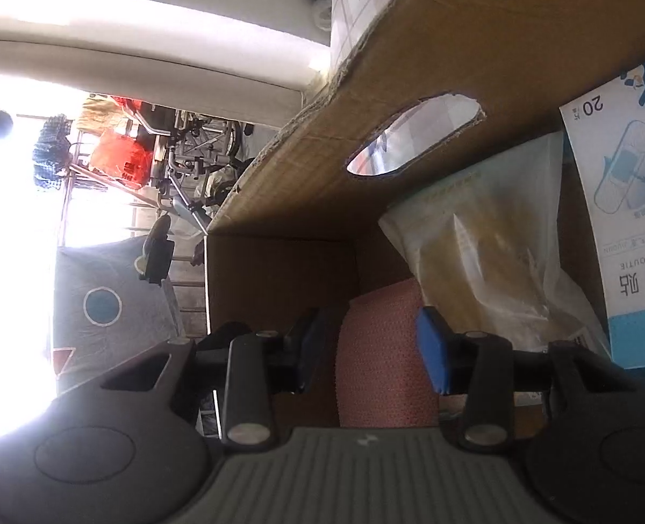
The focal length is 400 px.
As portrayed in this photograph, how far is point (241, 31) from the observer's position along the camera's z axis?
1.281m

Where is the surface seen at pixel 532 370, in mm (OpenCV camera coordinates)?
(47, 26, 81)

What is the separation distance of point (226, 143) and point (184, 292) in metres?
1.076

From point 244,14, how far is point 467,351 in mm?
1500

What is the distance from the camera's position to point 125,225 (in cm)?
240.1

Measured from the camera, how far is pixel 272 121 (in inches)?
63.44

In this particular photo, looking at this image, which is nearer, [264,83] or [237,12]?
[237,12]

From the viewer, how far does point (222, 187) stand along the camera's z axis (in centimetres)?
219.2

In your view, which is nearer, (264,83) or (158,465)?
(158,465)

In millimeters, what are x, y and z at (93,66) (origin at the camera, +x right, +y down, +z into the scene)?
(-896, -700, 1217)

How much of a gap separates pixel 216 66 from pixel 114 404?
5.421 ft

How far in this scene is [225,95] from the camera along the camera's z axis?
1508 millimetres

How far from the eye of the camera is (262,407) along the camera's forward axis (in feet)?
0.227

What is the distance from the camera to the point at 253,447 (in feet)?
0.193

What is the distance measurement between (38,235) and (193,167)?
125.6cm

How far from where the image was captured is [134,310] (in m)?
2.260

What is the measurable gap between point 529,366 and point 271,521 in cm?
6.6

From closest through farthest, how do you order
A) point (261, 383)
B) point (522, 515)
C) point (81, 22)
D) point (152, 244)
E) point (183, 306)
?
point (522, 515), point (261, 383), point (81, 22), point (152, 244), point (183, 306)

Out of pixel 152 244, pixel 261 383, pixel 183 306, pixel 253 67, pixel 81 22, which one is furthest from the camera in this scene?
pixel 183 306

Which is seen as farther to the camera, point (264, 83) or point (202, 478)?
point (264, 83)

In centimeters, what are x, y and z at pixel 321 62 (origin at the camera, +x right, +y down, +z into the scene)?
(-1.9, -79.4, 147.7)

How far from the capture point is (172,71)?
139.2 centimetres

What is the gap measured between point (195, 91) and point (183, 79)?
75mm
